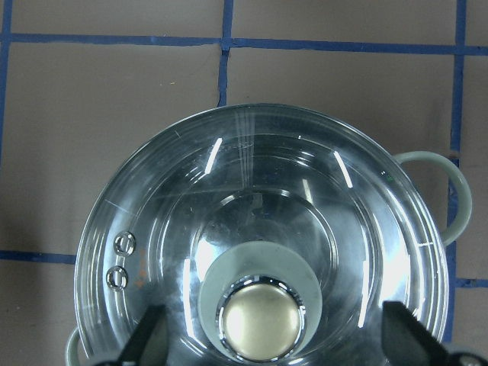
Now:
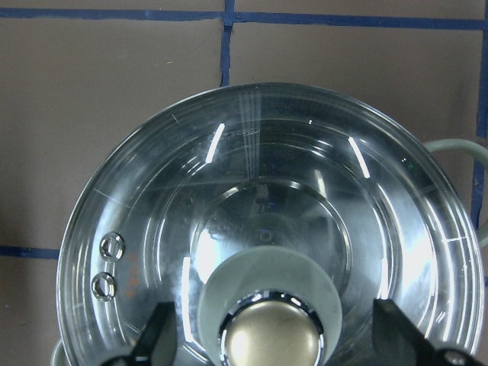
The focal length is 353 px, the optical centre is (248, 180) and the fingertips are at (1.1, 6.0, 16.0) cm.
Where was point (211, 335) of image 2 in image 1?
[210, 317]
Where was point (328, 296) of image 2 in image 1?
[310, 284]
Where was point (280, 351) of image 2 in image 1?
[268, 324]
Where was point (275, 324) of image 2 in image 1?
[263, 303]
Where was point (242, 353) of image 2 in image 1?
[236, 327]
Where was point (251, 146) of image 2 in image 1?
[246, 158]
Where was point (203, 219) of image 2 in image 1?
[203, 224]
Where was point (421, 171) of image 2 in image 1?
[395, 182]
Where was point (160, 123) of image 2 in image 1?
[166, 138]
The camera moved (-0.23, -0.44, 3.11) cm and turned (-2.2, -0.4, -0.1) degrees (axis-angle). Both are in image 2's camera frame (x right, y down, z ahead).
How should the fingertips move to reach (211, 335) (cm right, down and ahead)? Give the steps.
Match in image 1: (210, 317)
Lens distortion: small
Corrected for the turn = (210, 317) rotated by (2.2, 0.4, 0.1) degrees = (213, 301)
Disparity in y = 301 − 335 = -34 px
Pixels from centre = 301 − 180 = 121 px
Depth = (focal length × move down − pixels from centre × move ahead) / disparity = (353 × (-0.44) − 121 × 3.11) / (-34) = (-155.32 − 376.31) / (-34) = -531.63 / (-34) = 15.6 cm
Right of the camera = (x − centre x) × depth / focal length = (211 − 248) × 15.6 / 353 = -1.6 cm
Down from the camera = (y − centre y) × depth / focal length = (335 − 180) × 15.6 / 353 = 6.8 cm
Offset = (right, down, depth) − fingertips = (-1.6, 6.8, 15.6) − (1.1, 6.0, 16.0) = (-2.7, 0.8, -0.4) cm
Between the fingers? maybe
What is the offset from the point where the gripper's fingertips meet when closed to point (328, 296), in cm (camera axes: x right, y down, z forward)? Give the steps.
Match in image 1: (310, 284)
Lens distortion: small
Corrected for the turn = (310, 284) rotated by (2.2, 0.4, 0.1) degrees = (312, 270)
Disparity in y = 270 − 296 = -26 px
Pixels from centre = 270 − 180 = 90 px
Depth = (focal length × move down − pixels from centre × move ahead) / disparity = (353 × (-0.44) − 90 × 3.11) / (-26) = (-155.32 − 279.9) / (-26) = -435.22 / (-26) = 16.7 cm
Right of the camera = (x − centre x) × depth / focal length = (328 − 248) × 16.7 / 353 = 3.8 cm
Down from the camera = (y − centre y) × depth / focal length = (296 − 180) × 16.7 / 353 = 5.5 cm
Offset = (right, down, depth) − fingertips = (3.8, 5.5, 16.7) − (1.1, 6.0, 16.0) = (2.7, -0.5, 0.7) cm
Between the fingers? maybe
